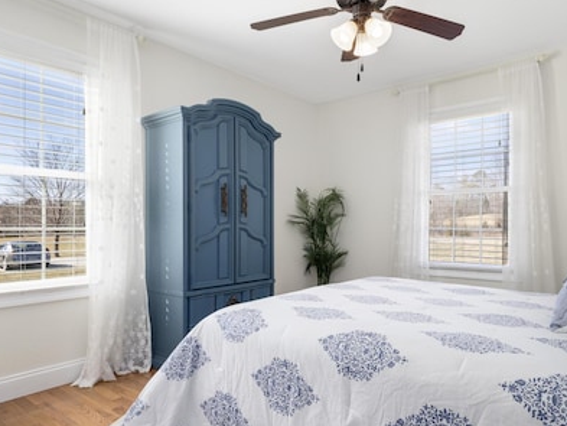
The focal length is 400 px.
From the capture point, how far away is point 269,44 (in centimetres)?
338

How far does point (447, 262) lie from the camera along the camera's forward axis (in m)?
3.79

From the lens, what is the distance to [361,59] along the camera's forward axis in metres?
3.52

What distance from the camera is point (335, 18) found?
2.92 meters

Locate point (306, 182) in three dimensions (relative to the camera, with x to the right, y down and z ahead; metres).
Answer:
(0.31, -0.36, 4.78)

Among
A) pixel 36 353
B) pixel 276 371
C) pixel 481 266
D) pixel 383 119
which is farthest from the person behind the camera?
pixel 383 119

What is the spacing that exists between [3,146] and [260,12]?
1907 millimetres

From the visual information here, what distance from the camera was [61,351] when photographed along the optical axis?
116 inches

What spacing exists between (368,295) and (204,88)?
2.59 meters

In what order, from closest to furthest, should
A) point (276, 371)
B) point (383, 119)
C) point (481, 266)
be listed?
point (276, 371) → point (481, 266) → point (383, 119)

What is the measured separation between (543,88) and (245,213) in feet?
9.14

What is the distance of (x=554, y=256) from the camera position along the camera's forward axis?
3106mm

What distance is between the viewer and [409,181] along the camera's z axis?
398 centimetres

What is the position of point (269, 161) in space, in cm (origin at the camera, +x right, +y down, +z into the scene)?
(-11, -47, 366)

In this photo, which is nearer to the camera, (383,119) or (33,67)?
(33,67)

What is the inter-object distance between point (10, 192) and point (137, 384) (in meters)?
1.52

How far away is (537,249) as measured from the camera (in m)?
3.11

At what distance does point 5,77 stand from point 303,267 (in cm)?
317

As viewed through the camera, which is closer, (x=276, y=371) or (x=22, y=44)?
(x=276, y=371)

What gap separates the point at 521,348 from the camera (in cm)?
119

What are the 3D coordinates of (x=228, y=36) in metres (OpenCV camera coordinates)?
(-0.41, -1.40, 3.31)

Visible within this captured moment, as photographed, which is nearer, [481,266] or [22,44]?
[22,44]

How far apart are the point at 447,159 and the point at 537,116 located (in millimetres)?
891
